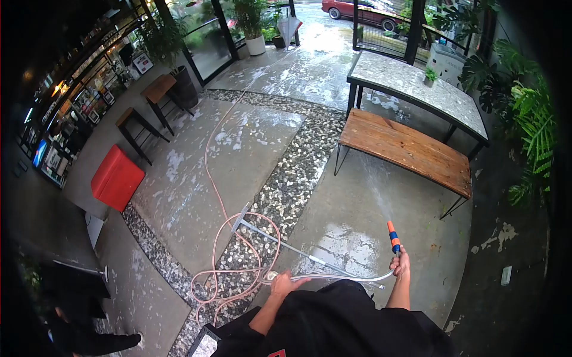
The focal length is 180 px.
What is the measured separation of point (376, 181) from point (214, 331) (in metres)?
1.10

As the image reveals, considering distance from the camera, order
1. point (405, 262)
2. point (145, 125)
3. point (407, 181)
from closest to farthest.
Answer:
point (405, 262)
point (407, 181)
point (145, 125)

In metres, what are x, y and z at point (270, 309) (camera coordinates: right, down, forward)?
(-0.042, 0.336, 0.415)

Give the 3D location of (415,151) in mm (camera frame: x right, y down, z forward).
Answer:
(898, -243, 1018)

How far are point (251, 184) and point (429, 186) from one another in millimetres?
1672

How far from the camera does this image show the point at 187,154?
1.97 m

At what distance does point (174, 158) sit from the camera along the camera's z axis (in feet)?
6.53

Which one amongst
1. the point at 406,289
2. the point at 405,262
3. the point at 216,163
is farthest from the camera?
the point at 216,163

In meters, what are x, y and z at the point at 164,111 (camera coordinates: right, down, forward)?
(-1.703, -1.062, 2.009)

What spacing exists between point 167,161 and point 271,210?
62.60 inches

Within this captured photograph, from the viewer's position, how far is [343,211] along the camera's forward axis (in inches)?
54.85

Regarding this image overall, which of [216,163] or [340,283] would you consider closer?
[340,283]

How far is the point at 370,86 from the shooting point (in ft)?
3.44

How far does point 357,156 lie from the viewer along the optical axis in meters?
1.55

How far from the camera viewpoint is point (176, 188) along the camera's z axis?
1756 mm

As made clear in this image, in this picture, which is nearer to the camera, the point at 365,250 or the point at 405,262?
the point at 405,262

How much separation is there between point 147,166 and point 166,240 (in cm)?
122.2

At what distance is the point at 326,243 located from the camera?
1.29 m

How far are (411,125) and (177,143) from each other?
3.09 meters

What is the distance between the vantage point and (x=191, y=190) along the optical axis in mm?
1706

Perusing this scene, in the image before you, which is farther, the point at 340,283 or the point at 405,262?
the point at 405,262

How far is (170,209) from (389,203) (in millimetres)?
1930

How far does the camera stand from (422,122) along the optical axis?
1.83 meters
